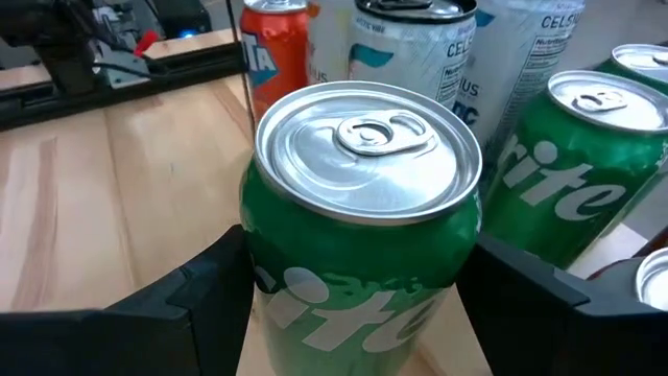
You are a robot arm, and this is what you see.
The horizontal offset in the image from the tool tip to the silver-white can located at (411, 37) is 2.1 cm to the right.
For the fingertips to be even with the red soda can located at (275, 19), the arm must advance 17.1 cm.
From the hand camera's perspective, the silver-white can located at (411, 37) is offset from the gripper centerline by 6.4 cm up.
Pointing the fingers straight at the red soda can located at (275, 19) calls for a shift of 5.1 cm to the left and 8.2 cm up.
The gap from the gripper tips to the green Sprite can located at (360, 204) is around 4.0 cm.
